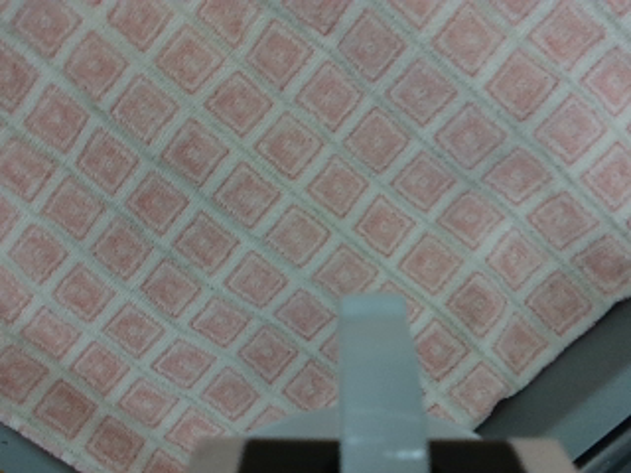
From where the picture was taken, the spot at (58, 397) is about 225 mm away.
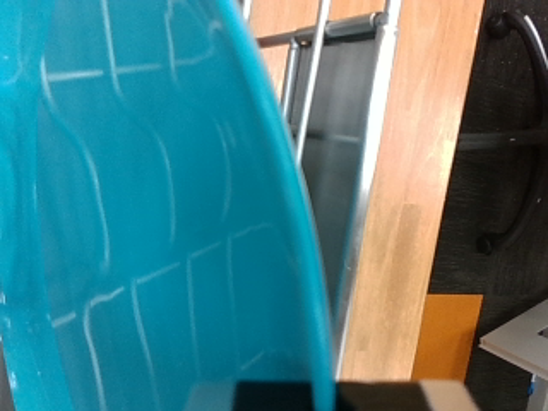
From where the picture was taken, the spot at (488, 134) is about 1238 mm away.
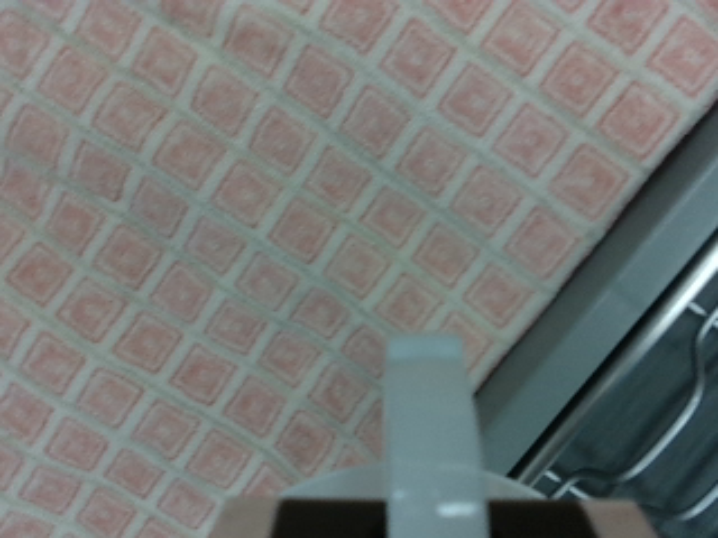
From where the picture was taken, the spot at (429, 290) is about 232 mm away.
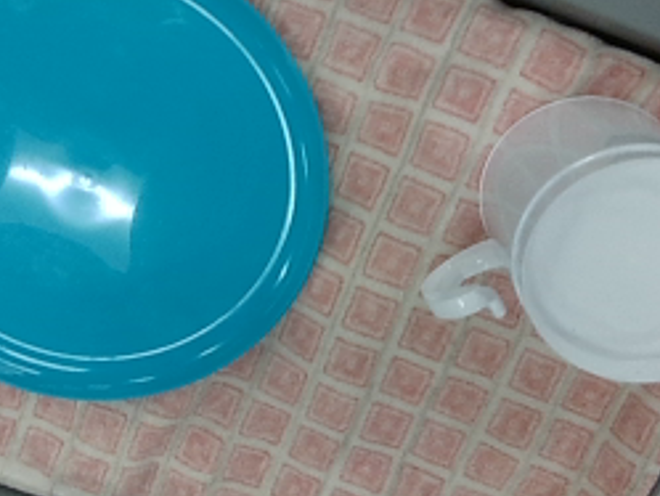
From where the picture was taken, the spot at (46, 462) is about 338 mm away.
